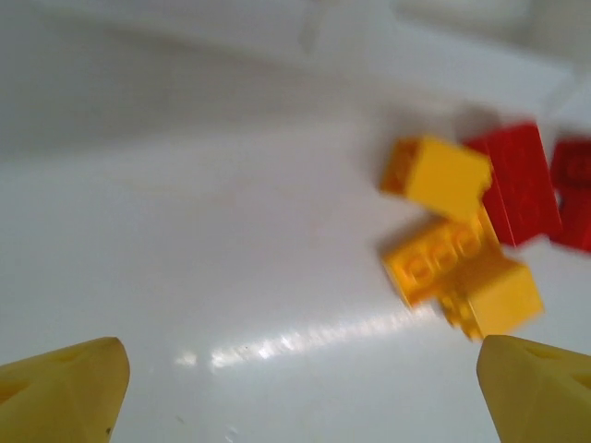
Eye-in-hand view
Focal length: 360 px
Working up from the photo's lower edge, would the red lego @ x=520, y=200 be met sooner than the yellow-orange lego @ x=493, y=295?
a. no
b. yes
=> a.
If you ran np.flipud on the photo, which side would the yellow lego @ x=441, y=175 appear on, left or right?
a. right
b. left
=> a.
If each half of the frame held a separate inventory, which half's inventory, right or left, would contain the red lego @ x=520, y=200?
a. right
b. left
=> a.
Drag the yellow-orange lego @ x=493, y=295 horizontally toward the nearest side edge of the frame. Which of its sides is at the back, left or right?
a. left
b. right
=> a.
